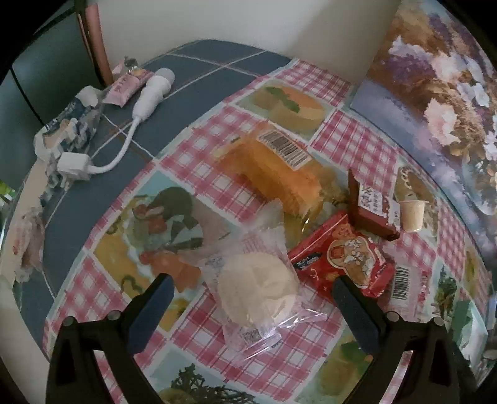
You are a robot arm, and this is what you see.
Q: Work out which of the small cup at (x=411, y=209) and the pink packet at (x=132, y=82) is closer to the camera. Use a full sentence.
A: Looking at the small cup at (x=411, y=209) and the pink packet at (x=132, y=82), the camera sits closer to the small cup.
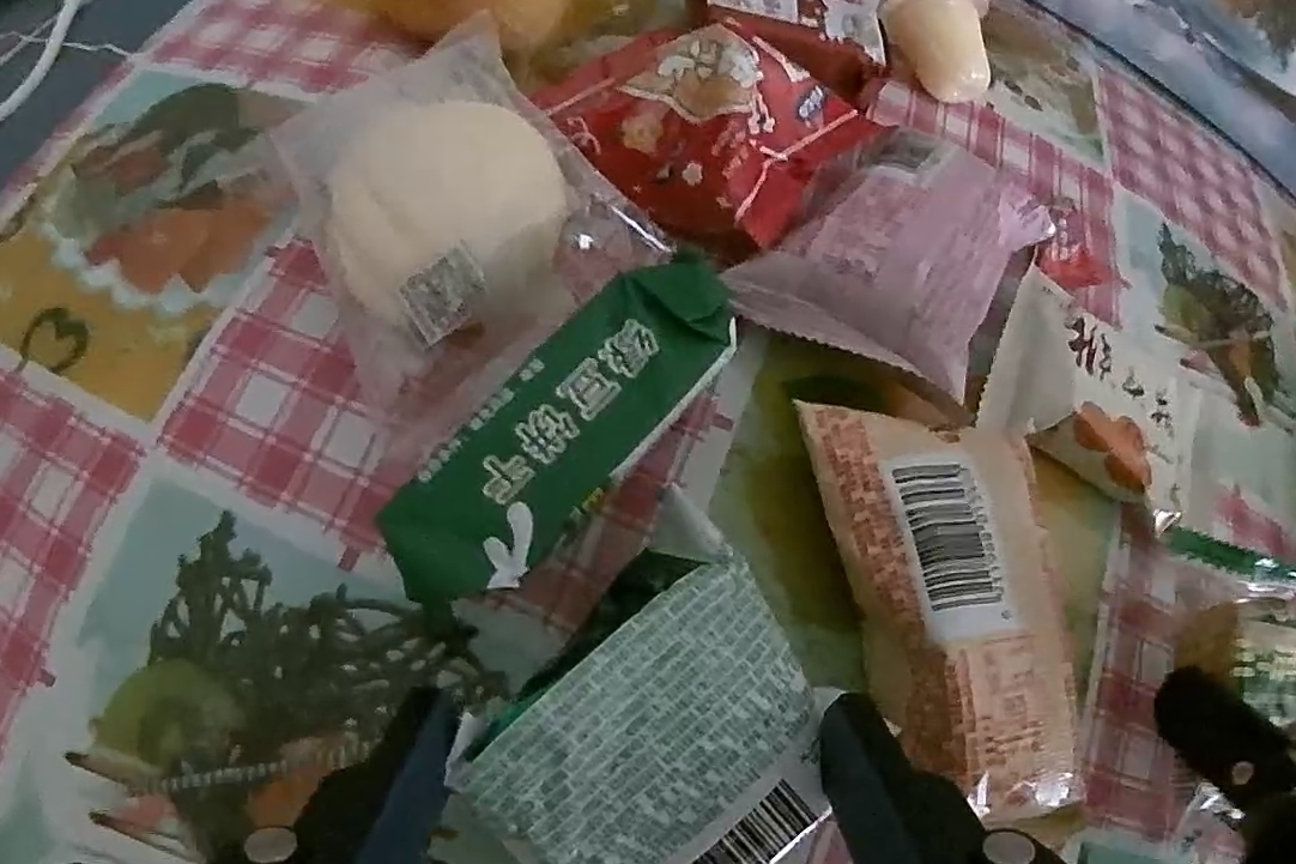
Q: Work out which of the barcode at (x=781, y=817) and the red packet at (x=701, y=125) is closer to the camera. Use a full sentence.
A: Looking at the barcode at (x=781, y=817) and the red packet at (x=701, y=125), the camera sits closer to the barcode.
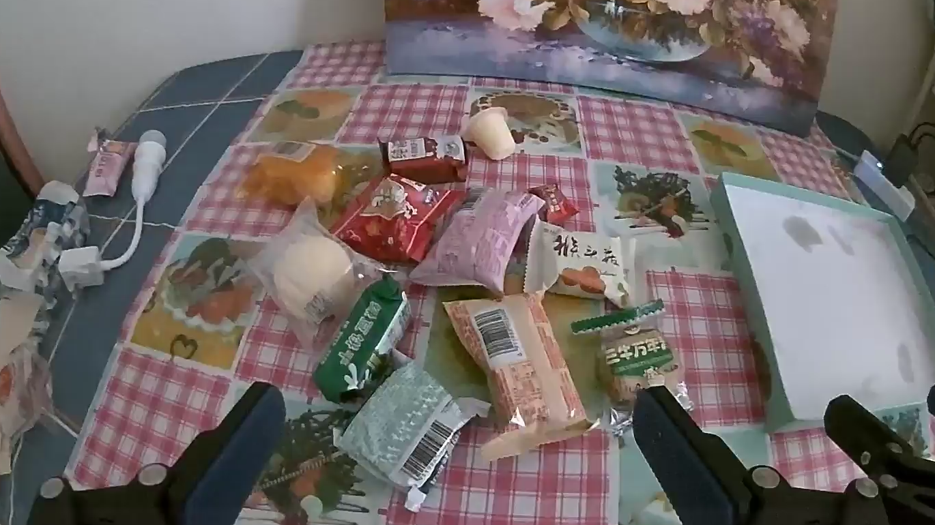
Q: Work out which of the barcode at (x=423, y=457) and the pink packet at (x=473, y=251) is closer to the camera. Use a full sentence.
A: Looking at the barcode at (x=423, y=457) and the pink packet at (x=473, y=251), the camera sits closer to the barcode.
